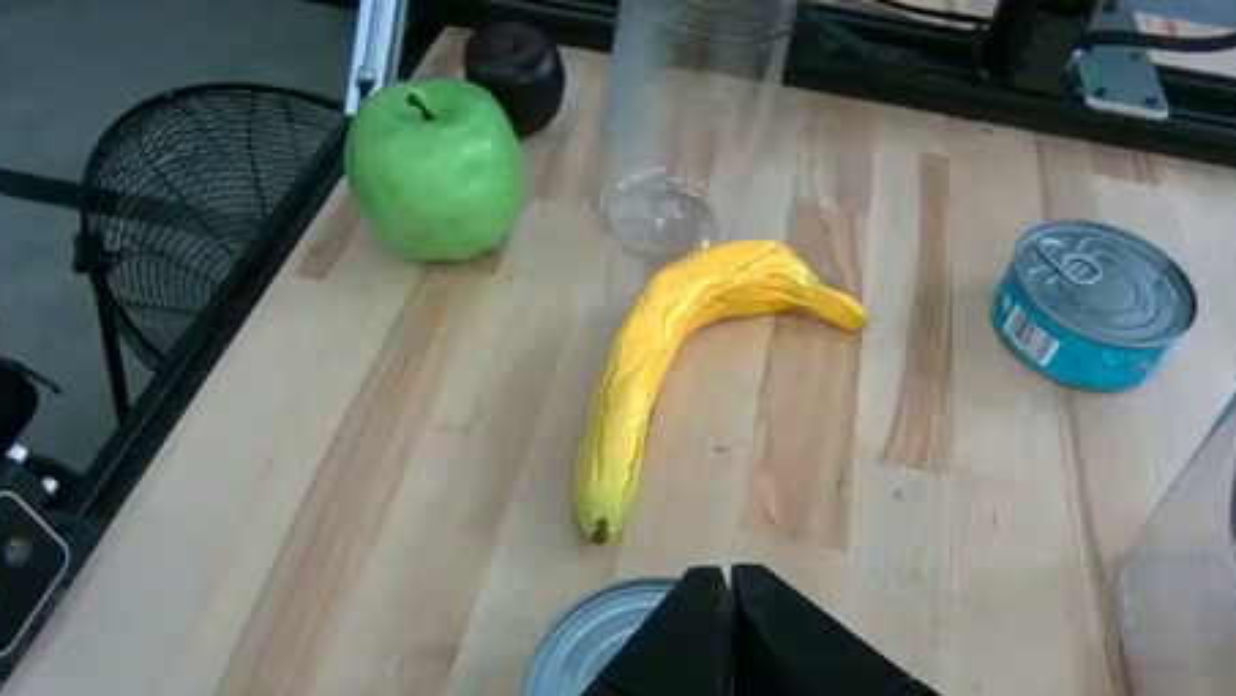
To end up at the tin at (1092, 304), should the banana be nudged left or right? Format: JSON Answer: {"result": "right"}
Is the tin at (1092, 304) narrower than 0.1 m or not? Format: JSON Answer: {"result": true}
